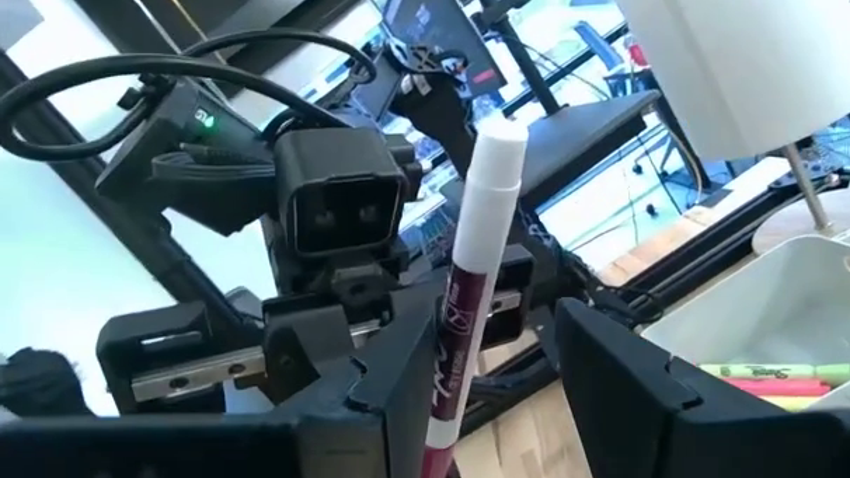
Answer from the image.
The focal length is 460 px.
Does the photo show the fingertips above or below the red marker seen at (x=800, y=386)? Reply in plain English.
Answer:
The fingertips appear above the red marker seen at (x=800, y=386) in the photo.
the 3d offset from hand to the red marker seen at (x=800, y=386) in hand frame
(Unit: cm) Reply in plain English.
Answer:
You'd move 27 centimeters to the right, 19 centimeters down and 21 centimeters forward.
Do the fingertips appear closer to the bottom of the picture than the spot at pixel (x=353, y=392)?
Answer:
No.
